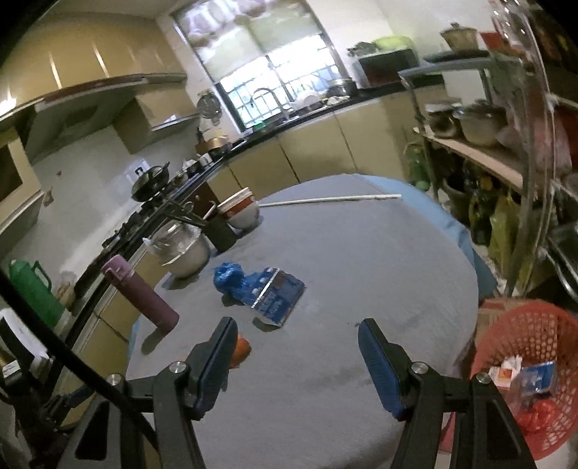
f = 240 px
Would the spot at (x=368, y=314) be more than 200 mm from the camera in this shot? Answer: yes
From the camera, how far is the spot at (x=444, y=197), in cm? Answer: 103.4 cm
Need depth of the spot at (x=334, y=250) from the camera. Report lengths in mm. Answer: 454 mm
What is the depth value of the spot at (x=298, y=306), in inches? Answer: 14.8 in
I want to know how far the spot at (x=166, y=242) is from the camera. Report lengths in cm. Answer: 60.8 cm
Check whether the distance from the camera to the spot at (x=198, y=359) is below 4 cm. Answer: no
